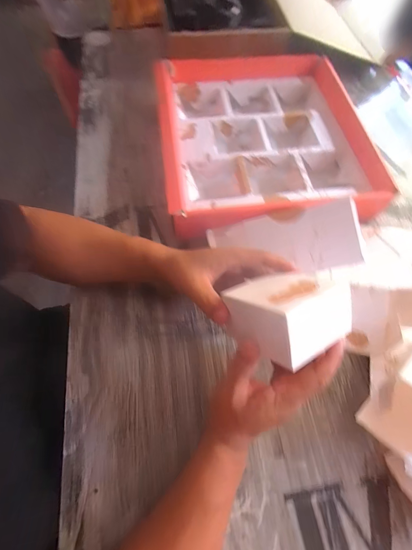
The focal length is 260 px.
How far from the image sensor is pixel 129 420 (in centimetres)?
31.9

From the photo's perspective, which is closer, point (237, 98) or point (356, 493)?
point (356, 493)

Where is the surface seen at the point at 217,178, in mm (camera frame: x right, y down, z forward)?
(20, -173, 469)

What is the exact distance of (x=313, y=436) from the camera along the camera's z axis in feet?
1.03

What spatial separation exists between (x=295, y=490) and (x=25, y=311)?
40.0cm

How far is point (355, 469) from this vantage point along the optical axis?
30.0 centimetres

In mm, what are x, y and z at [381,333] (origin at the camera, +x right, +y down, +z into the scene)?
(214, 71, 318)

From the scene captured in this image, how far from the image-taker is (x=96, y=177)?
0.50 m

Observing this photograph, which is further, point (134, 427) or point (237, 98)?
point (237, 98)

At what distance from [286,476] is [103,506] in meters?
0.20

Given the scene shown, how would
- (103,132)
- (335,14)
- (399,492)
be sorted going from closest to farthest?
(399,492) < (103,132) < (335,14)

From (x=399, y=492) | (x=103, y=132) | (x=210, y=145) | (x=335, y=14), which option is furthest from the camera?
(x=335, y=14)

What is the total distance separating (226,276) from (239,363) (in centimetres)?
9.9

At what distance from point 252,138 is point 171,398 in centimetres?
49.1

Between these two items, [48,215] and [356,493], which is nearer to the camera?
[356,493]

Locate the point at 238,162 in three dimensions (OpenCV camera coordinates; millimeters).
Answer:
(56, -192, 446)

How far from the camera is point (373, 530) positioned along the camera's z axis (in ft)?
0.91

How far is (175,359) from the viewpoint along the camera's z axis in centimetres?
34.8

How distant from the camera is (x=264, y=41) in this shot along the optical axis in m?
0.56

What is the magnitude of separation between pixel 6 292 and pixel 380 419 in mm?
470

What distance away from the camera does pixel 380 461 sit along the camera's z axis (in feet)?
0.98

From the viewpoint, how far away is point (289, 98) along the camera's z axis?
1.872 feet

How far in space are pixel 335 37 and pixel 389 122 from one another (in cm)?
35.6
